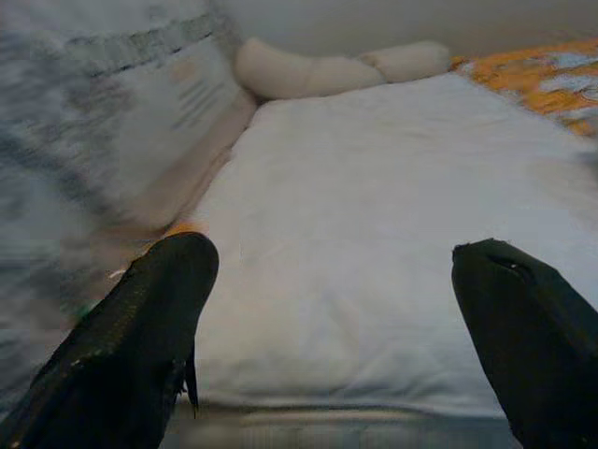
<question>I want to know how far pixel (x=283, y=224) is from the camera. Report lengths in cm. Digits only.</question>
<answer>61.2</answer>
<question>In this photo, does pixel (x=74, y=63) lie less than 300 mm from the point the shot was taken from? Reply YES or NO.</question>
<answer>NO</answer>
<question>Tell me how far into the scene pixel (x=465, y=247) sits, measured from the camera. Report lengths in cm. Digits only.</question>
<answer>9.7</answer>
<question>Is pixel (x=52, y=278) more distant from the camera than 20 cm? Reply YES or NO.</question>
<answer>YES</answer>
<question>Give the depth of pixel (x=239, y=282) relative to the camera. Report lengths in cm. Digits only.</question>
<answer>50.3</answer>
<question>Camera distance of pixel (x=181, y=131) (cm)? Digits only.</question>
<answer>81.2</answer>
